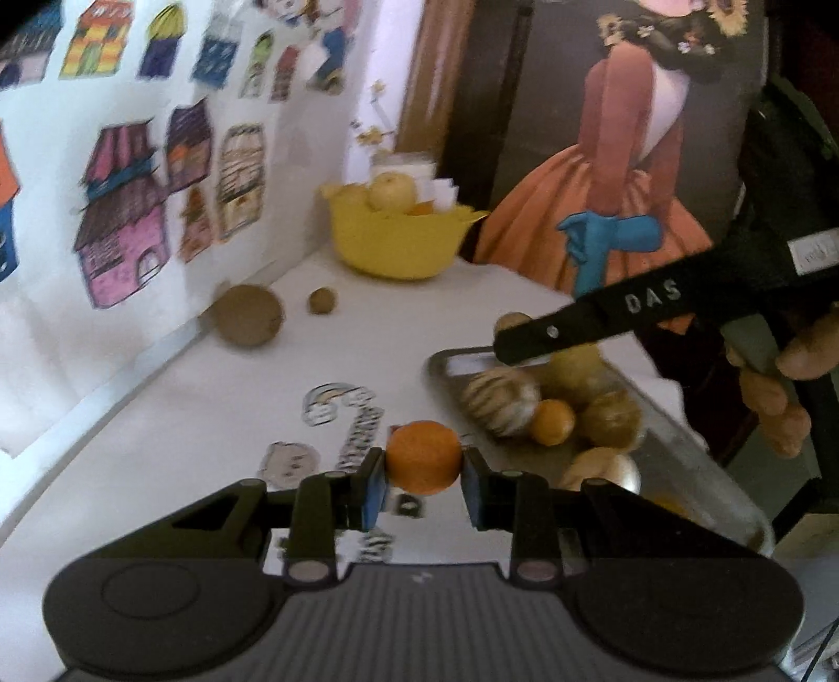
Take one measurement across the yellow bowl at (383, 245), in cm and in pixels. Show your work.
Real size ≈ 16.2 cm
Edges: (332, 234), (460, 245)
Size in the image = √((460 - 332)² + (245 - 234)²) = 128 px
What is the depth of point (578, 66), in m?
0.58
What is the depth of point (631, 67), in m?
0.55
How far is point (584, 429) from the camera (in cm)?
28.6
